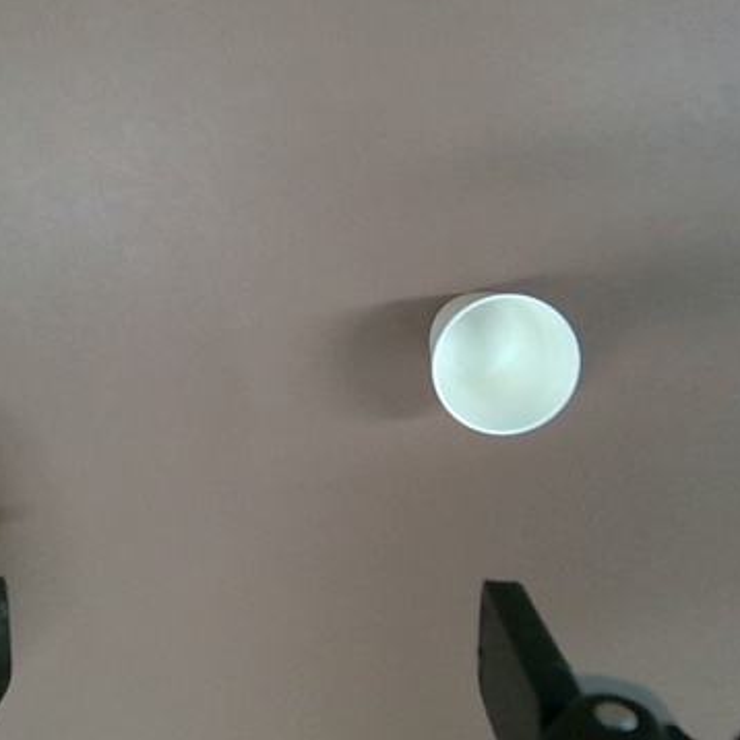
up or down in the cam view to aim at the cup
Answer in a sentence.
I'd say up.
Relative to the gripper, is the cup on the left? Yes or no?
no
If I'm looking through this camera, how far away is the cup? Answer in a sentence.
I'd estimate 50.4 cm.
